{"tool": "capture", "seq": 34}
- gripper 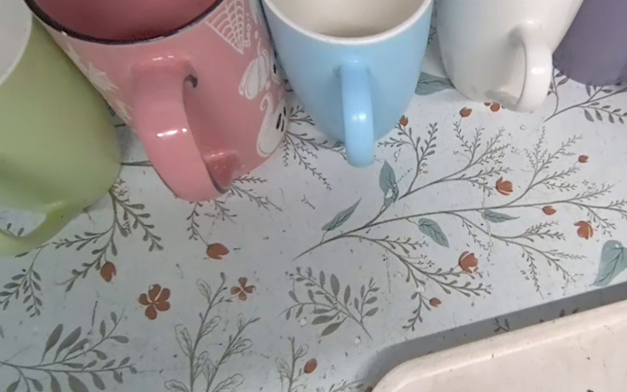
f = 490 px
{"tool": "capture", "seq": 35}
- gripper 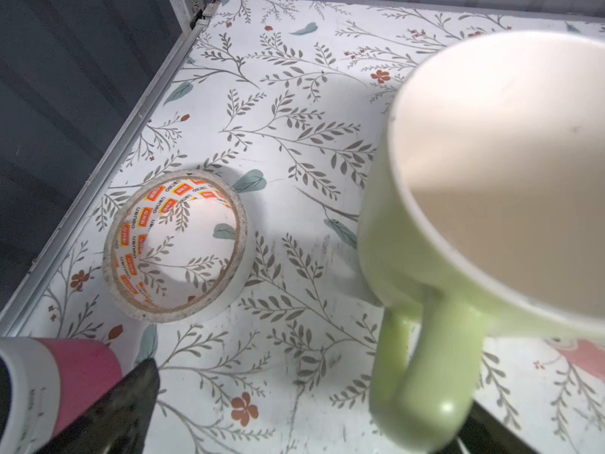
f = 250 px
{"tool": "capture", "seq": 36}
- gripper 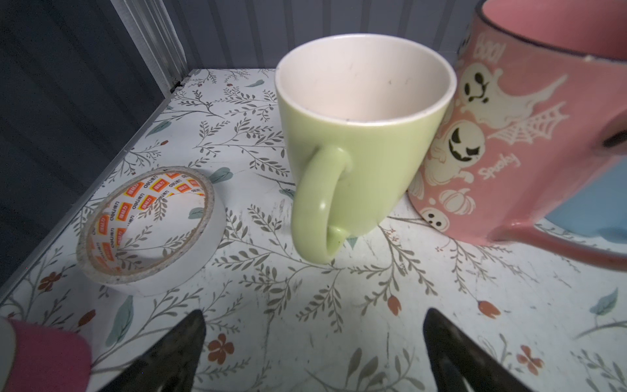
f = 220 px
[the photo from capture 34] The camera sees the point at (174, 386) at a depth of 0.271 metres.
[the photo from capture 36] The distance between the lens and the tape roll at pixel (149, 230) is 0.177 metres.
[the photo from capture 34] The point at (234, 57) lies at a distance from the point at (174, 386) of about 0.158 metres.
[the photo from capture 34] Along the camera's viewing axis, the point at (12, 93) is 0.230 metres out.
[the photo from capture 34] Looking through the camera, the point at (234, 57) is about 0.233 metres away.
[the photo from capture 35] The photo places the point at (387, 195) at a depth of 0.074 metres.
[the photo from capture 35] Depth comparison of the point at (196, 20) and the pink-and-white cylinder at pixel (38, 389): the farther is the point at (196, 20).
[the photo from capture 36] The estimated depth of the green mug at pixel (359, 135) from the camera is 0.080 metres.
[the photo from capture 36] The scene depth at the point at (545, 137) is 0.090 metres.
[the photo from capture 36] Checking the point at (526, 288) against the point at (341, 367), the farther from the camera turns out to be the point at (526, 288).
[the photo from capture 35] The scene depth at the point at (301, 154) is 0.196 metres.
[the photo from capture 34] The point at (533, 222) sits 0.278 metres from the camera.
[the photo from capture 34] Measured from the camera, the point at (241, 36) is 0.229 metres away.
